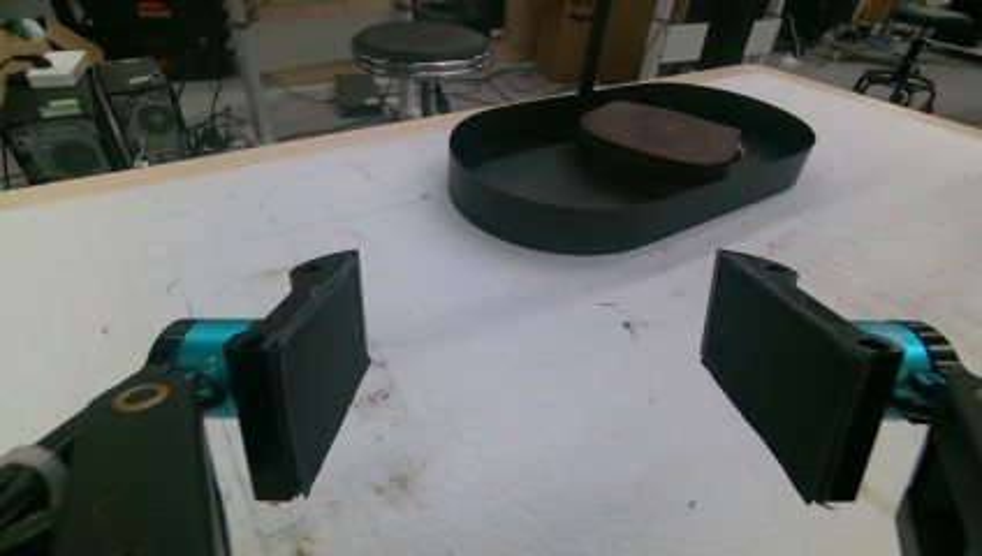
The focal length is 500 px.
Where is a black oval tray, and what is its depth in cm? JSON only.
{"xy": [612, 214], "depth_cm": 26.5}
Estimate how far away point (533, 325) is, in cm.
22.9
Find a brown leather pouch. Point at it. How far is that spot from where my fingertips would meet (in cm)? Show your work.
Where the fingertips would meet: pixel (536, 306), depth: about 11.2 cm
Brown leather pouch: pixel (651, 140), depth: about 34.3 cm
Forward = object depth - fingertip depth = 34.3 - 11.2 = 23.1 cm
Right of the fingertips: about 10.1 cm
Down from the fingertips: about -10.0 cm
Straight-line distance = sqrt(forward^2 + right^2 + down^2) = sqrt(23.1^2 + 10.1^2 + (-10.0)^2) = 27.1 cm
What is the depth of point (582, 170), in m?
0.360
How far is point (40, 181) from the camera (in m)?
1.136
